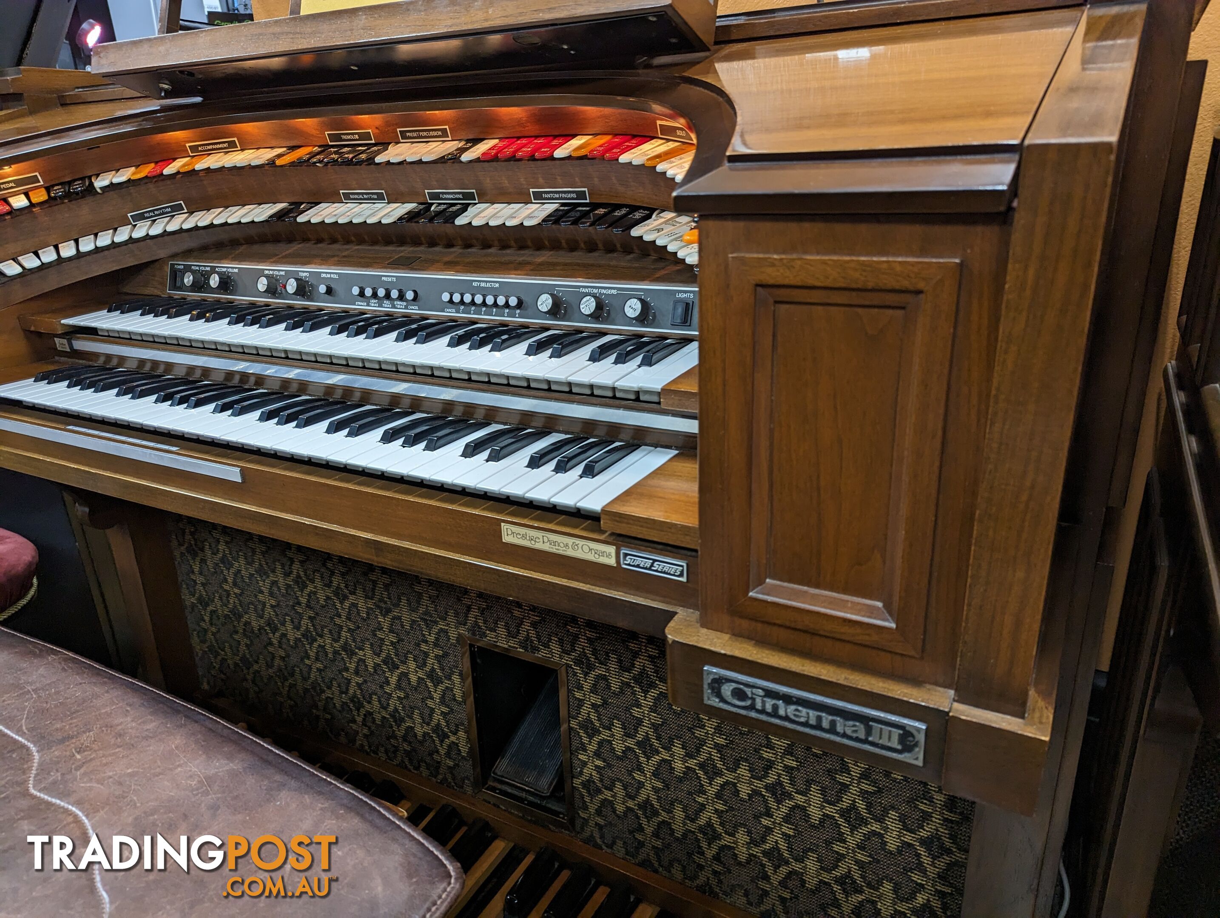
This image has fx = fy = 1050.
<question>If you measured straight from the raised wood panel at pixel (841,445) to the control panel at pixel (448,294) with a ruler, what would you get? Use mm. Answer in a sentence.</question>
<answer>As the crow flies, the raised wood panel at pixel (841,445) to the control panel at pixel (448,294) is 701 mm.</answer>
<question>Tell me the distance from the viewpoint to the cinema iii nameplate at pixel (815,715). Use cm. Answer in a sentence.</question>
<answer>The estimated depth of the cinema iii nameplate at pixel (815,715) from the camera is 85.4 cm.</answer>
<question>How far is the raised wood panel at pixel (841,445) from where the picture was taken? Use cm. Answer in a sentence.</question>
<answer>The camera sees the raised wood panel at pixel (841,445) at a depth of 78.4 cm.</answer>
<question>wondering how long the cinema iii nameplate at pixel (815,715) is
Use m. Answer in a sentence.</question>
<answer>The estimated length of the cinema iii nameplate at pixel (815,715) is 0.185 m.</answer>
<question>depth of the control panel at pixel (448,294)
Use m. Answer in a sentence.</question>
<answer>The distance from the camera to the control panel at pixel (448,294) is 1.340 m.</answer>
